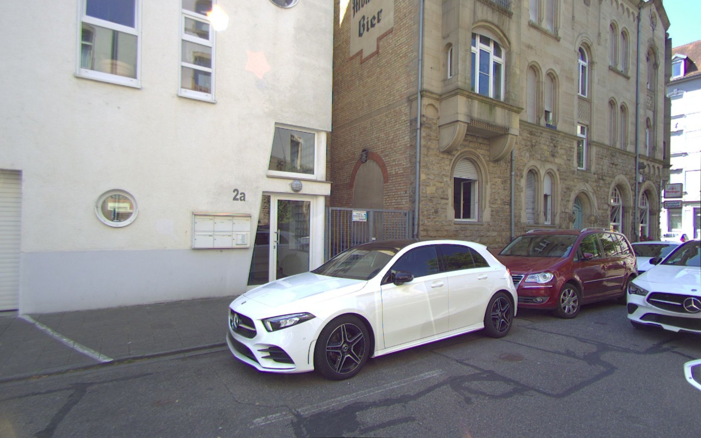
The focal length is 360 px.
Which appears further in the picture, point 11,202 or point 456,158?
point 456,158

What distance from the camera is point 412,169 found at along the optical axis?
35.9ft

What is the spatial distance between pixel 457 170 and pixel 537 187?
4.46m

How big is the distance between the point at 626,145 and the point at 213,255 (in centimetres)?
2087

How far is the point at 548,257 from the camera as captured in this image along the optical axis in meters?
6.60

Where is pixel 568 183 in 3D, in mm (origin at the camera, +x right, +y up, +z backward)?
(9226, 1554, -15418)

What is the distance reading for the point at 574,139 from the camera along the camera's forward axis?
1775 centimetres

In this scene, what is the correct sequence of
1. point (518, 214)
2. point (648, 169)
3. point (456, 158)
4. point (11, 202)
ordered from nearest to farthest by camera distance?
point (11, 202) < point (456, 158) < point (518, 214) < point (648, 169)

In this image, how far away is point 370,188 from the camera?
12.8 metres

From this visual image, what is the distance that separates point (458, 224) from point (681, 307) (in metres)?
7.14

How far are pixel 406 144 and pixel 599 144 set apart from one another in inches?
457

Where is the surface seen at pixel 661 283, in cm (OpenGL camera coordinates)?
(423, -82, -494)

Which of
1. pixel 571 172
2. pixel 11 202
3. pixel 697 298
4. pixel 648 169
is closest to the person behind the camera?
pixel 697 298

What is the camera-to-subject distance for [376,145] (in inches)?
492

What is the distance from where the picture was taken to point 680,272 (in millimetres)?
5090

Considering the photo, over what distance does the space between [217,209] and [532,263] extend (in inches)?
246

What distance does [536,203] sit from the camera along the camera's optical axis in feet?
46.7

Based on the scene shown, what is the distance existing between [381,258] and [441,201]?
24.2ft

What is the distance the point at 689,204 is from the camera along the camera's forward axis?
33.9m

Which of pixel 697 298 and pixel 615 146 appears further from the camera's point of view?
pixel 615 146

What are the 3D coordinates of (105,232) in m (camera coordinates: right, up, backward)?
(-4.49, -0.19, -6.52)

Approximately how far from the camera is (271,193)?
834 centimetres

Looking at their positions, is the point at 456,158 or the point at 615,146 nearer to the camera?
the point at 456,158
